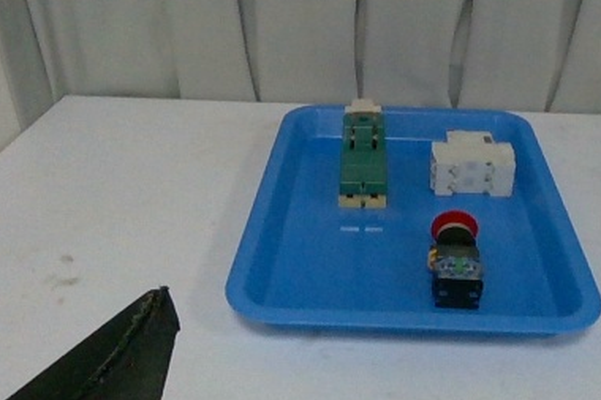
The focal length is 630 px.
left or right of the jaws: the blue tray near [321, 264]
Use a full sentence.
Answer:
With respect to the fingers, the blue tray near [321, 264] is located on the left.
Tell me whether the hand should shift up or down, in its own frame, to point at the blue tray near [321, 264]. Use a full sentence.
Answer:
To aim directly at the blue tray near [321, 264], the end effector must shift, in its own frame, down.
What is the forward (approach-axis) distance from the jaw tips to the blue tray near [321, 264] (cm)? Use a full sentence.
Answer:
Only counting the approach direction, the blue tray near [321, 264] is forward of the fingertip plane by 32.0 cm.
